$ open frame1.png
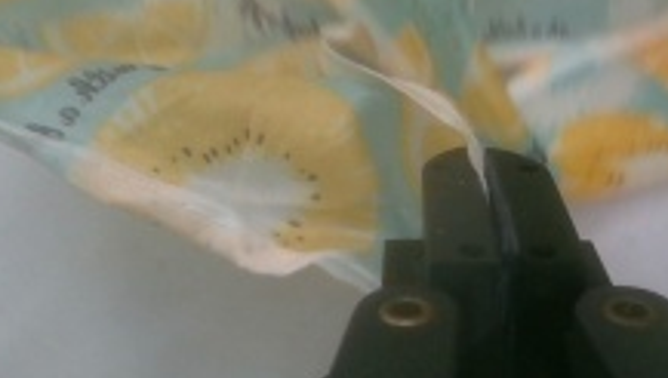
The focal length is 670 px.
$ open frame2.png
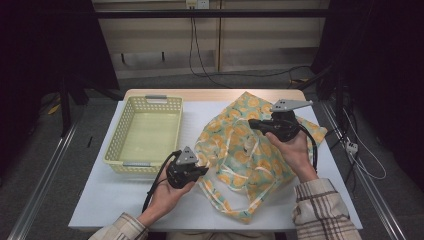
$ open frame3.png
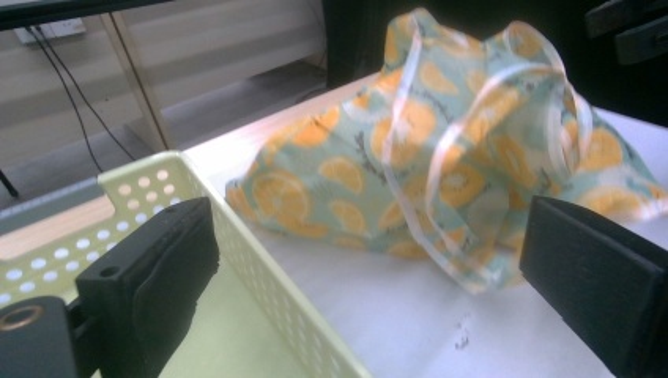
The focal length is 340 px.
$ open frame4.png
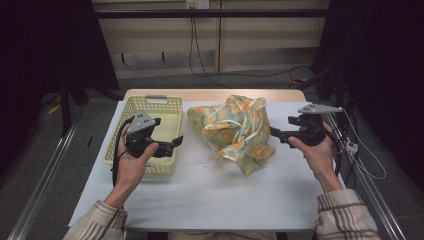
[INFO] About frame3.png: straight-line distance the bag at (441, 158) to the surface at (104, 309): 19.6 centimetres
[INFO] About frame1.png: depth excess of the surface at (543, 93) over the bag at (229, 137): 5.7 centimetres
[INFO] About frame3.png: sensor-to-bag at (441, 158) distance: 21.7 centimetres
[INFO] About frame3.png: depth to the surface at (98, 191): 26.7 centimetres
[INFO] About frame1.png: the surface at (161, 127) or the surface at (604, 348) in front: the surface at (604, 348)
